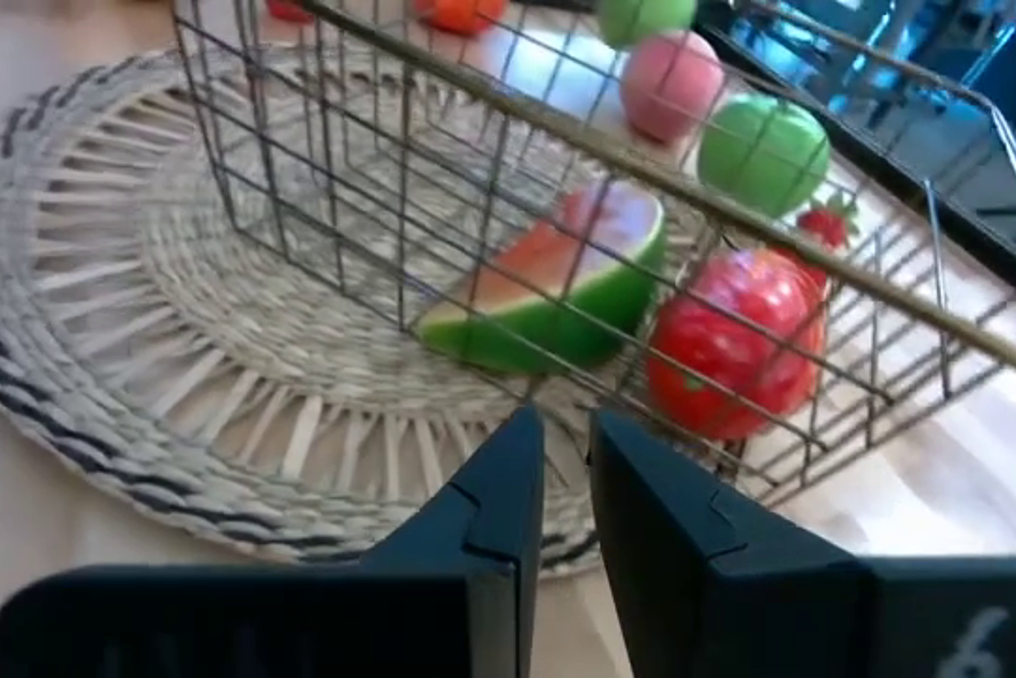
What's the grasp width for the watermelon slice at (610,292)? 6.8 cm
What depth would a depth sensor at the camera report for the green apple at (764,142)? 37.0 cm
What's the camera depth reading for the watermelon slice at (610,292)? 25.2 cm
